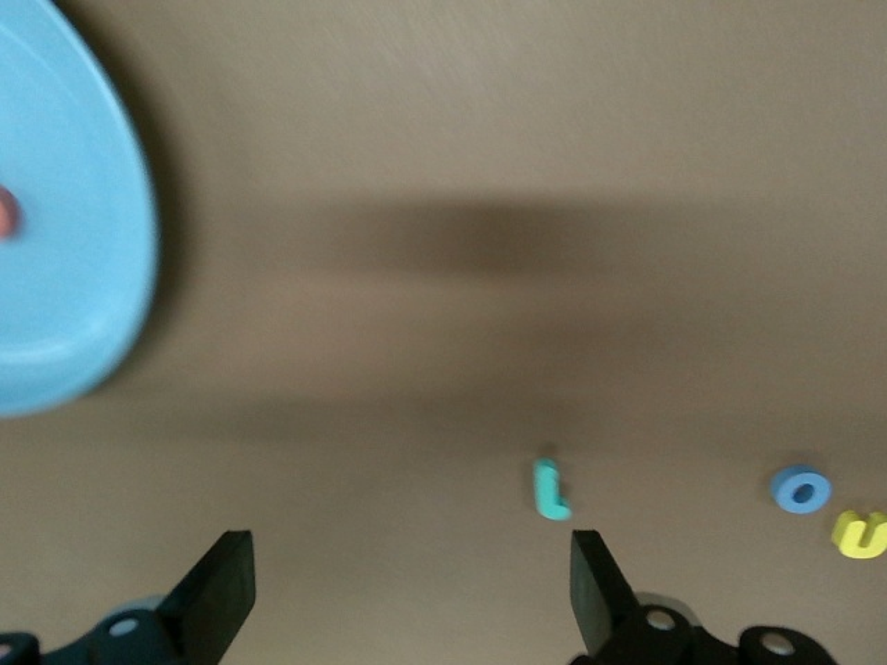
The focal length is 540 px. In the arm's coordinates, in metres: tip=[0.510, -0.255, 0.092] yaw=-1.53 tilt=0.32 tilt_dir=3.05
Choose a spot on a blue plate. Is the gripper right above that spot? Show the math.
Blue plate: at (78, 262)
Spot straight below the gripper: (433, 390)
Offset right in the image ~ -0.149 m
Offset up in the image ~ 0.065 m
Image right, in the arm's axes = (cos(yaw), sin(yaw)) = (cos(-1.53), sin(-1.53)) = (0.041, -0.999)
Image up, in the arm's axes = (-sin(yaw), cos(yaw)) = (0.999, 0.041)
Move = offset right * image right + offset up * image up = -0.149 * (0.041, -0.999) + 0.065 * (0.999, 0.041) = (0.059, 0.152) m
Goal = tip + move = (0.510, -0.255) + (0.059, 0.152) = (0.569, -0.103) m
Distance to move = sqrt(0.059**2 + 0.152**2) = 0.163 m
Lined up (within 0.02 m)? 0.163 >= 0.02, so no
